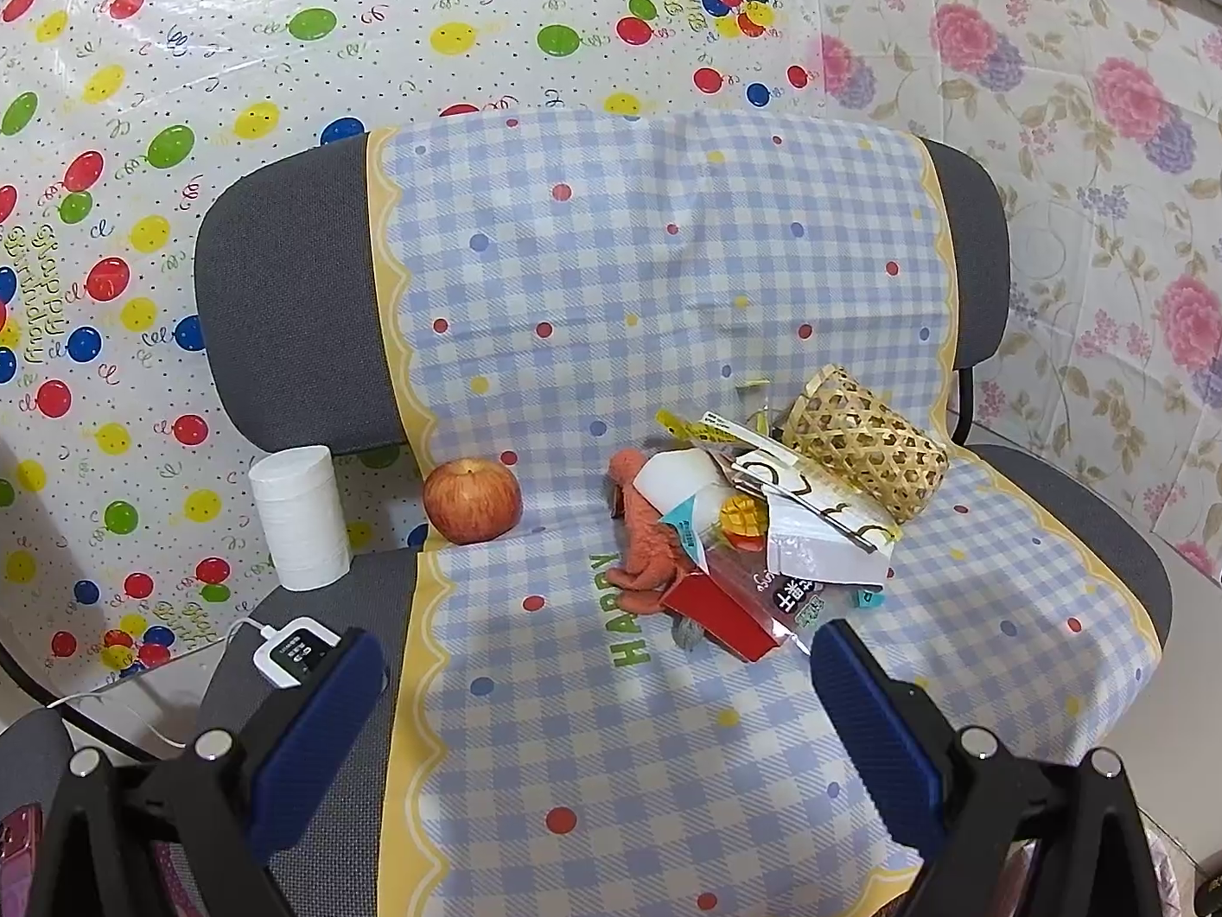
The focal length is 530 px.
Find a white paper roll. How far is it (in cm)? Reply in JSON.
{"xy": [292, 482], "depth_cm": 36.2}
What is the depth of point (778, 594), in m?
0.30
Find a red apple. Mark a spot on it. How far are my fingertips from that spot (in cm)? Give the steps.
Where the fingertips would meet: at (594, 625), depth ≈ 13.1 cm
Red apple: at (469, 493), depth ≈ 41.9 cm
Ahead = object depth − fingertip depth = 41.9 − 13.1 = 28.8 cm
Right of the fingertips ≈ -10.0 cm
Down from the fingertips ≈ -2.9 cm
Total distance = √(ahead² + right² + down²) = √(28.8² + (-10.0)² + (-2.9)²) = 30.6 cm
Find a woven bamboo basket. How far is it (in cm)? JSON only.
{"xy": [839, 423], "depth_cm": 40.0}
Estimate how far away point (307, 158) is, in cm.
34.8
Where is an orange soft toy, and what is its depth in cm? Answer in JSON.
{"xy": [657, 560], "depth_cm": 33.6}
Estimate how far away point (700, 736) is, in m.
0.26
